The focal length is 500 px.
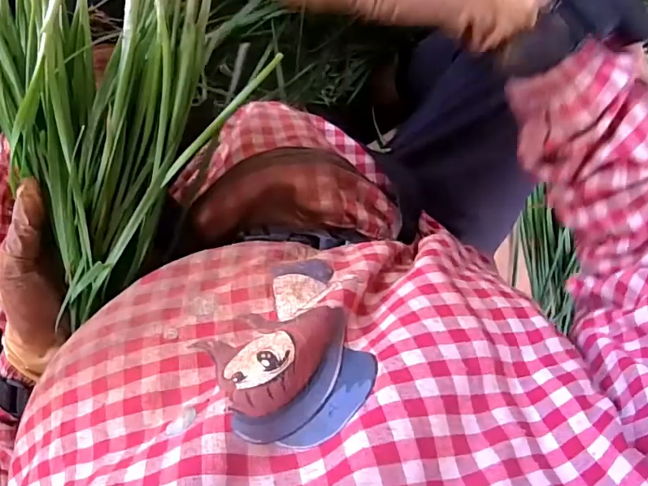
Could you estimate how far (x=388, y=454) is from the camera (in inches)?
5.94

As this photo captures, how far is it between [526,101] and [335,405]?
183 millimetres

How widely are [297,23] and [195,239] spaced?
0.290m

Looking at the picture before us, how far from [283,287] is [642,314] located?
7.08 inches

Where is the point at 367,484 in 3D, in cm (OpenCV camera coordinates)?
(1.5, 7.3, 14.1)

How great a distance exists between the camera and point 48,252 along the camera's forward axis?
26.8cm

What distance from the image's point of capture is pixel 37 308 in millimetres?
265

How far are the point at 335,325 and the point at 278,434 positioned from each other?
0.195 feet

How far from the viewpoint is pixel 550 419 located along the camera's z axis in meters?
0.182

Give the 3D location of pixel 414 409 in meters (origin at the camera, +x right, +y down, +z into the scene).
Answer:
(0.033, 0.057, 0.166)

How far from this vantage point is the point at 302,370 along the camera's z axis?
0.631 ft

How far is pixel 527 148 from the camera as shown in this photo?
272 mm

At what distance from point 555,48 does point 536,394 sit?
0.517ft

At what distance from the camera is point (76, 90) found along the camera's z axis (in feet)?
0.821

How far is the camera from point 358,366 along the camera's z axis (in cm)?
20.5

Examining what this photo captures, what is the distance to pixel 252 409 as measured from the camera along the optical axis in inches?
6.73

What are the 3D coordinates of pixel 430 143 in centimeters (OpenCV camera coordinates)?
(8.9, -8.0, 40.4)
